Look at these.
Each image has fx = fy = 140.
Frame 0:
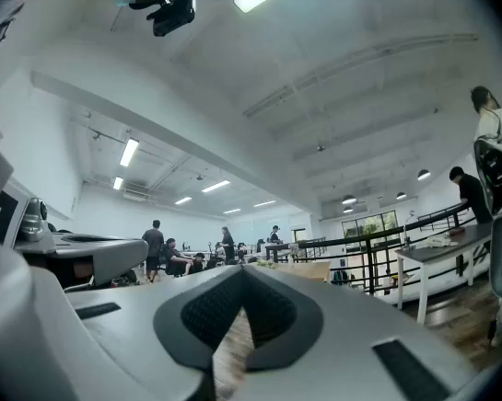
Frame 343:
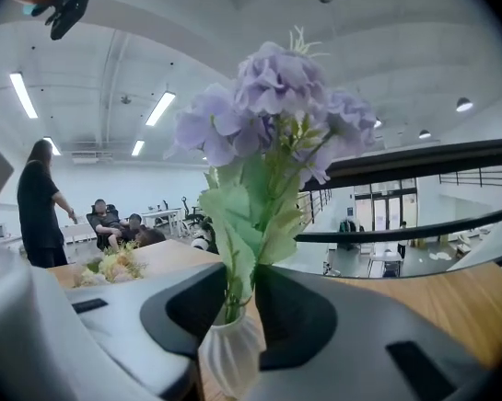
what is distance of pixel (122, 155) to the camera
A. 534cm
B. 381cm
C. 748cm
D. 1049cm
B. 381cm
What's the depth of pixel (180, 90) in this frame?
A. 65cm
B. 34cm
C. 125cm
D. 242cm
D. 242cm
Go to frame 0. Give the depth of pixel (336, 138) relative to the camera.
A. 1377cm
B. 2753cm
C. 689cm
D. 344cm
D. 344cm
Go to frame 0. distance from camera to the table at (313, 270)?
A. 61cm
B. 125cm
B. 125cm
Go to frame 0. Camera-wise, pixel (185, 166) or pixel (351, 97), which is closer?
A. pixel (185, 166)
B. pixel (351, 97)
B. pixel (351, 97)
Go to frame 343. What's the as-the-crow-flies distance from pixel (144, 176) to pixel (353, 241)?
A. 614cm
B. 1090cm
A. 614cm
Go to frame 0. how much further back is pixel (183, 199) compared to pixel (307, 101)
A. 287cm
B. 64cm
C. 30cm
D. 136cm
A. 287cm
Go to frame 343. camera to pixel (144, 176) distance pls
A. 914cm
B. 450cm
B. 450cm
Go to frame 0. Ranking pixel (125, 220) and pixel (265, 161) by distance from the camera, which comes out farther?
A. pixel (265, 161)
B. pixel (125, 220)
B. pixel (125, 220)
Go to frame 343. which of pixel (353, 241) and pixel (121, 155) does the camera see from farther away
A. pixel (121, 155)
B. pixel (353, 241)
A. pixel (121, 155)
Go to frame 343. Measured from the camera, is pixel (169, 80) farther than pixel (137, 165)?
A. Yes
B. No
B. No
